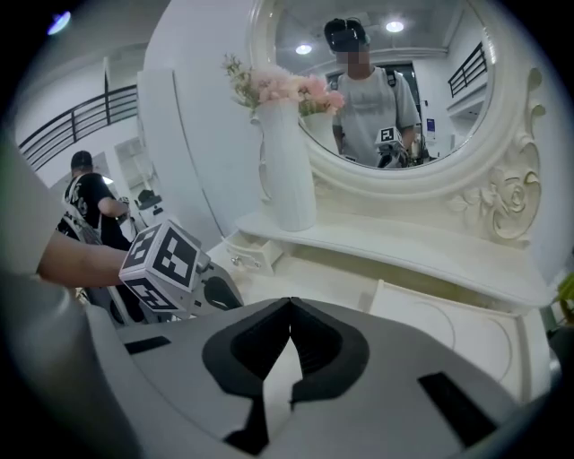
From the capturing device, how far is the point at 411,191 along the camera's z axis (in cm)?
18.0

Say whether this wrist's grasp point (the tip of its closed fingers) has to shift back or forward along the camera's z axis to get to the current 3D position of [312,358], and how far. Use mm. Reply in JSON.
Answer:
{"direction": "back", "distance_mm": 31}

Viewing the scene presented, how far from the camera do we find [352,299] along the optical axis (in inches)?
8.43

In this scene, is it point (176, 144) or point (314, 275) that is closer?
point (314, 275)

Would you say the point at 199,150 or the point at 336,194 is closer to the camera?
the point at 336,194

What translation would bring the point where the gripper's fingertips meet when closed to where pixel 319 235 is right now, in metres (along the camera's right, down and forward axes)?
(0.063, -0.047, 0.140)

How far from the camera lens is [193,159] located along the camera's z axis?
0.74m

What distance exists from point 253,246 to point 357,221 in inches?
11.41

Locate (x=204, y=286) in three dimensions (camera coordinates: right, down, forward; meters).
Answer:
(-0.127, 0.081, 0.176)

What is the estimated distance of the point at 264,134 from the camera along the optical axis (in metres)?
0.21

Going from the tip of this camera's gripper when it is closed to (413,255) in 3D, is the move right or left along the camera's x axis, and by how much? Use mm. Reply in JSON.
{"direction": "right", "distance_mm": 185}

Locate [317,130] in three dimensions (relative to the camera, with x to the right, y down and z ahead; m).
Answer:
(0.069, -0.251, 0.286)

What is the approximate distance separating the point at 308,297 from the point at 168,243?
23.4 cm

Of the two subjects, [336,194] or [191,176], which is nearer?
[336,194]

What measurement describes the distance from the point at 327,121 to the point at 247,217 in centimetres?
34.6

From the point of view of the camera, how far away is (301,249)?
1.182 ft

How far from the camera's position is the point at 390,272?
234 millimetres

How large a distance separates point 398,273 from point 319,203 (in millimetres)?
231

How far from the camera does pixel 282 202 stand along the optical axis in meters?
0.26

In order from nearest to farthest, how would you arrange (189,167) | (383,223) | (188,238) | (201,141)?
(188,238), (383,223), (201,141), (189,167)

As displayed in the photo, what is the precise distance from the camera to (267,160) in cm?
23.5

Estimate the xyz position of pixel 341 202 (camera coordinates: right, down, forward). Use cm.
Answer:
(11.5, -6.6, 28.5)

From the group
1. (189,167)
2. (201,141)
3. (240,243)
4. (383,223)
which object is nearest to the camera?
(383,223)

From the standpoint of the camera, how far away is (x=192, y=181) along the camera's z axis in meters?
0.78

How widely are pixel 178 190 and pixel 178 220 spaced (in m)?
0.20

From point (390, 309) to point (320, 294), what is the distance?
0.14 metres

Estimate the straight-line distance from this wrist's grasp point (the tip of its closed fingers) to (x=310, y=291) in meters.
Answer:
0.16
